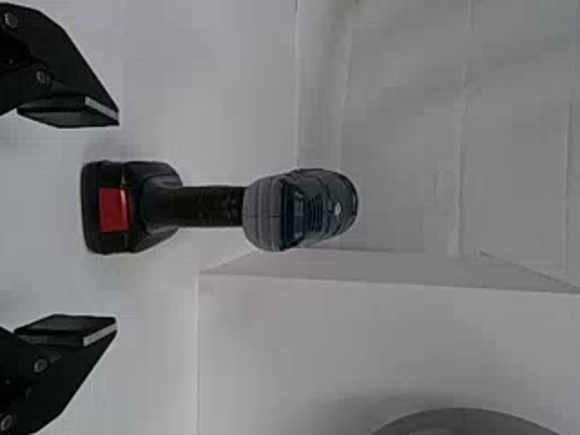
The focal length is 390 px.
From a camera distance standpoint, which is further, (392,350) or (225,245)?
(225,245)

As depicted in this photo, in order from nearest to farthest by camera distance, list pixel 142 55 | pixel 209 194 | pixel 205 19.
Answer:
pixel 209 194, pixel 142 55, pixel 205 19

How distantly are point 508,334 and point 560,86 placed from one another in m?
0.771

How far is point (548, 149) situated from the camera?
894 millimetres

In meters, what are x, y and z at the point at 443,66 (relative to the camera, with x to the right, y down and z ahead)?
(0.366, -0.362, 0.937)

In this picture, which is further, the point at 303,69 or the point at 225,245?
the point at 303,69

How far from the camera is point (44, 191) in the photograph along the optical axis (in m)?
0.227

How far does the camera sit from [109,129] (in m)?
0.283

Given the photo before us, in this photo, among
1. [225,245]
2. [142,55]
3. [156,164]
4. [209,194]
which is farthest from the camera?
[225,245]

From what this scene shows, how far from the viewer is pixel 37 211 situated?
0.729 feet

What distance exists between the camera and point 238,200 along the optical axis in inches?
9.58

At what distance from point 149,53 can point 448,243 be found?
0.804 meters

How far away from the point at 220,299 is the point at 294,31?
76.3 centimetres

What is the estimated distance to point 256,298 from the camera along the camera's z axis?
0.430m

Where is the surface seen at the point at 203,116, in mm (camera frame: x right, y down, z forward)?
(-99, -116, 450)

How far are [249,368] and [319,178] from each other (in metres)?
0.278

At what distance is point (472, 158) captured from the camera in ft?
3.029

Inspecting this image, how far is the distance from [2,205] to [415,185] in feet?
2.871

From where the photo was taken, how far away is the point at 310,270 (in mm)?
476

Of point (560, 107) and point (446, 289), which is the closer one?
point (446, 289)

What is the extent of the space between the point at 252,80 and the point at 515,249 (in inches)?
27.82

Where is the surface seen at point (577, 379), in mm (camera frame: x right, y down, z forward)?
(270, 153, 366)

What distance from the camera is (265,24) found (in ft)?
2.308
